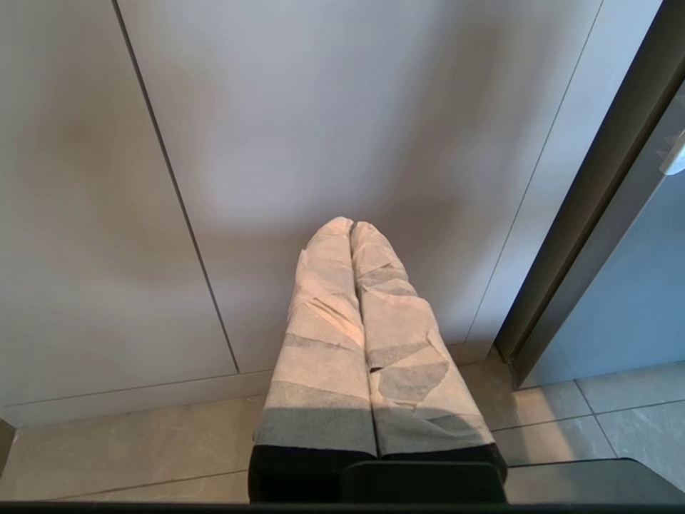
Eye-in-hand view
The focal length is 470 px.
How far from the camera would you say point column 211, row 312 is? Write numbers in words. Twenty-eight inches.
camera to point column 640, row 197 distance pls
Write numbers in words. Twenty-four inches.
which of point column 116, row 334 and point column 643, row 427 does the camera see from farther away Point column 643, row 427.
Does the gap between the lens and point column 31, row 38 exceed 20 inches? Nope.
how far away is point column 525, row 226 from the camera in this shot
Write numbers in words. Twenty-nine inches.
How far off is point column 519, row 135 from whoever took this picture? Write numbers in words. Twenty-three inches.
